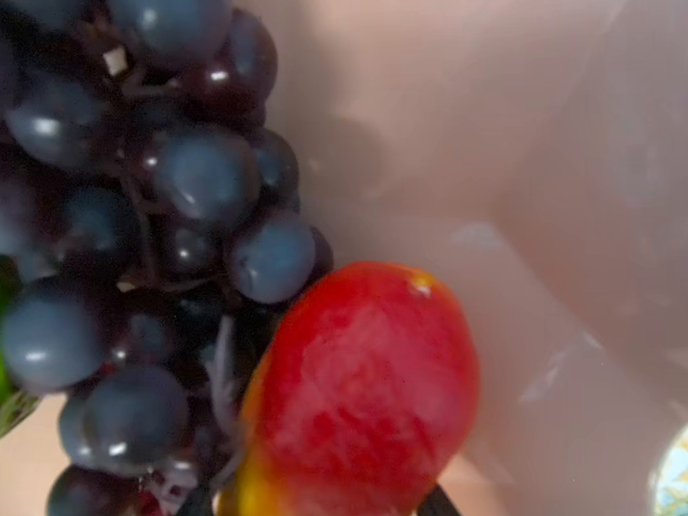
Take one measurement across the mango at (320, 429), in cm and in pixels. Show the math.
True span ≈ 3.7 cm
Opposite edges: (247, 393), (434, 487)
Span in pixels = √((434 - 247)² + (487 - 393)²) = 209 px
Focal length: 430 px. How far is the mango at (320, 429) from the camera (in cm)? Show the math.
Distance = focal length × true span / span in pixels = 430 × 3.7 / 209 = 7.6 cm
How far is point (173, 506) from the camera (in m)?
0.091
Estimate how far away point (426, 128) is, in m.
0.090
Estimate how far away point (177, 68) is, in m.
0.066
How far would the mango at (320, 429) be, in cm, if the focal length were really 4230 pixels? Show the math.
Distance = focal length × true span / span in pixels = 4230 × 3.7 / 209 = 74.9 cm
